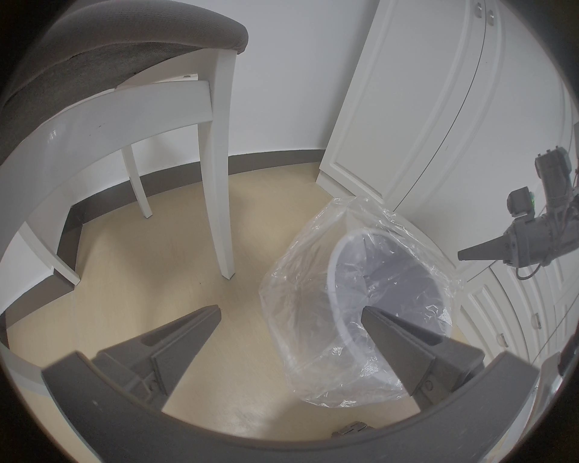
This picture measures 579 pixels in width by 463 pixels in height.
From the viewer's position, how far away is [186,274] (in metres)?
0.348

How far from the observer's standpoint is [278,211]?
1.935ft

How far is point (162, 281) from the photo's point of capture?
0.315 meters

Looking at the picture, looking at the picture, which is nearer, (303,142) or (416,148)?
(416,148)

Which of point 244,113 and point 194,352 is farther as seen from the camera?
point 244,113

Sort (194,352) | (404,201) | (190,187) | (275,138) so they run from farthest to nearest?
(275,138)
(190,187)
(404,201)
(194,352)

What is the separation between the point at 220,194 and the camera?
19.8 cm

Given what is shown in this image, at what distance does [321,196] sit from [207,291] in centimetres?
61.6

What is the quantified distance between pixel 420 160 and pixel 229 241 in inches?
24.02

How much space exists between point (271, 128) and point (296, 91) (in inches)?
8.37

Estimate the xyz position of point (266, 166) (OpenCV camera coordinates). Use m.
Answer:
(-0.118, -0.348, 0.784)

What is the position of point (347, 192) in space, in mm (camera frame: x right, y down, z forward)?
(267, -180, 678)

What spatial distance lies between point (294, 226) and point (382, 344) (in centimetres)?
49.5

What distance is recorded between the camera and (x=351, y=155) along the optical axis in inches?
22.87

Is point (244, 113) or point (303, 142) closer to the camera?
point (244, 113)

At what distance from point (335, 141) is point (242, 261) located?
0.617 meters

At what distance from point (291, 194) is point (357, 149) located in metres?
0.341

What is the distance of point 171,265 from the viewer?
0.350 meters

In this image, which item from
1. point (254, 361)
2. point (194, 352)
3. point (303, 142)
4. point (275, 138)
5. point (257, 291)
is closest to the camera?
point (194, 352)

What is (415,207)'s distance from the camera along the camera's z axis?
0.455 meters

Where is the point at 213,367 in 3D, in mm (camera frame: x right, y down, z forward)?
(-155, 276, 234)

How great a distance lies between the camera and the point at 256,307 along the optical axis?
34.6 centimetres

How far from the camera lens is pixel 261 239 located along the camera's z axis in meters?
0.483
